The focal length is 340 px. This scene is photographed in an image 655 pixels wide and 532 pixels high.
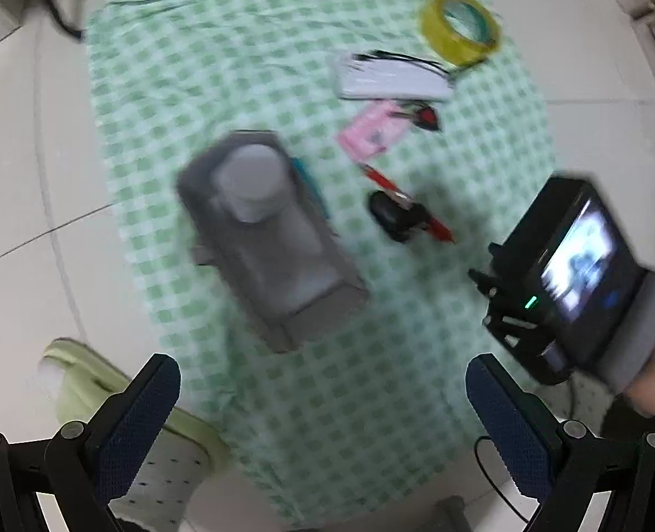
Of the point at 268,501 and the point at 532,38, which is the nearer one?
the point at 268,501

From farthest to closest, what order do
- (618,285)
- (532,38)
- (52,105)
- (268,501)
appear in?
(532,38) > (268,501) > (52,105) > (618,285)

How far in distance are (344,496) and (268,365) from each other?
226mm

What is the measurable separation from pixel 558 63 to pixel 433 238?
46.9 cm

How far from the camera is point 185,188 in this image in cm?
25.0

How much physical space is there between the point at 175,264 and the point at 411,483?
1.451ft

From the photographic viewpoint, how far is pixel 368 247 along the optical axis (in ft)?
1.290

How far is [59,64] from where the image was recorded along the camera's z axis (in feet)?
0.960

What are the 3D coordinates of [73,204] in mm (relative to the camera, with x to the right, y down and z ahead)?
(-296, -69, 318)

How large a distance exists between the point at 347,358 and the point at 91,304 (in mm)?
308

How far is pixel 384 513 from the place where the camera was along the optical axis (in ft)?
1.411

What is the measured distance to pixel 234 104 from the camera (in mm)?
346

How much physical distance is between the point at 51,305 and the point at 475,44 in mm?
641

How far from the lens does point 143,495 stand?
224mm

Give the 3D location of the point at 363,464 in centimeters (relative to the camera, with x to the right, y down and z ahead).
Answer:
(4.9, 26.5, 40.5)

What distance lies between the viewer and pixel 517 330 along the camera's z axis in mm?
229

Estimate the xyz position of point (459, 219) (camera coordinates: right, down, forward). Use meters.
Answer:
(0.168, -0.058, 0.415)

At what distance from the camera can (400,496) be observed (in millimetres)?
427

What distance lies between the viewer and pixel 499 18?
1.352ft

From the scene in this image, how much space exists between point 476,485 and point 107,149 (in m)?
0.744

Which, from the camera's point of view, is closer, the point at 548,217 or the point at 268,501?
the point at 548,217

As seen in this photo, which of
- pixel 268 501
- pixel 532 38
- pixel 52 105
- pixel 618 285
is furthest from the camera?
pixel 532 38
